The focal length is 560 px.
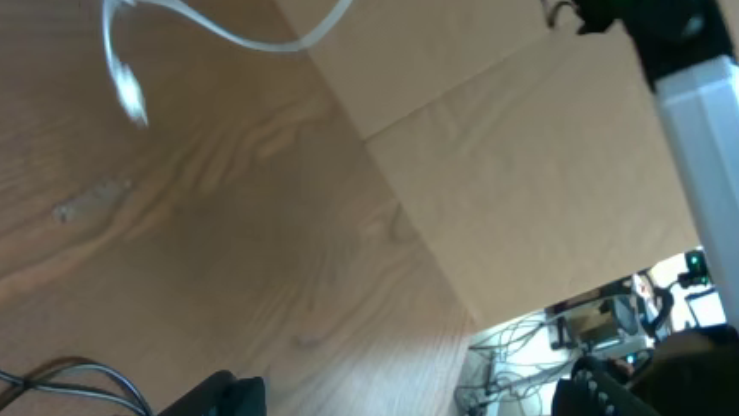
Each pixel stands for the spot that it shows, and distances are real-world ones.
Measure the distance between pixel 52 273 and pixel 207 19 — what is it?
1.379 feet

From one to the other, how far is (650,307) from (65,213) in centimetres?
233.6

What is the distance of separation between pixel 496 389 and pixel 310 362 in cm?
236.3

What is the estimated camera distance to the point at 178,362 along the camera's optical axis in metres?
0.498

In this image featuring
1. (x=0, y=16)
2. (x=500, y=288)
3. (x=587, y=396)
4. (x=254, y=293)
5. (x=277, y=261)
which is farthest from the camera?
(x=500, y=288)

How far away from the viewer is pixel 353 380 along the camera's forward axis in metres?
0.672

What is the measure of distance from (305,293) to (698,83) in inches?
18.50

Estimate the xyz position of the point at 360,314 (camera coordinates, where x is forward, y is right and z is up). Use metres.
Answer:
(0.741, -0.011, -0.141)

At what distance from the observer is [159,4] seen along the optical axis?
674 mm

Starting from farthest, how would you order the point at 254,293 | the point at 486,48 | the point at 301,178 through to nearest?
the point at 486,48
the point at 301,178
the point at 254,293

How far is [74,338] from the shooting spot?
17.13 inches

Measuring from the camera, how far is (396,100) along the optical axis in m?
0.901

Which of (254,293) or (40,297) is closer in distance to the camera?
(40,297)

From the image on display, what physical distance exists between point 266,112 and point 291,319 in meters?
0.287

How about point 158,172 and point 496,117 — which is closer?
point 158,172

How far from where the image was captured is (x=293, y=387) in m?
0.592

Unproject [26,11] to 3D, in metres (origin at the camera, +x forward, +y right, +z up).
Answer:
(0.521, -0.309, 0.178)

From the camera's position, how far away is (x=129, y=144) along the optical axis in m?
0.554

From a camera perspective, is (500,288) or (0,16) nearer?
(0,16)

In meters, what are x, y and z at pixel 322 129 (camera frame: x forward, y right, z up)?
(0.859, -0.070, 0.120)

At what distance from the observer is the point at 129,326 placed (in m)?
0.474

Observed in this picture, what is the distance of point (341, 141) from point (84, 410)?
558mm

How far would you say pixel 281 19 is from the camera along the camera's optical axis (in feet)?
2.943
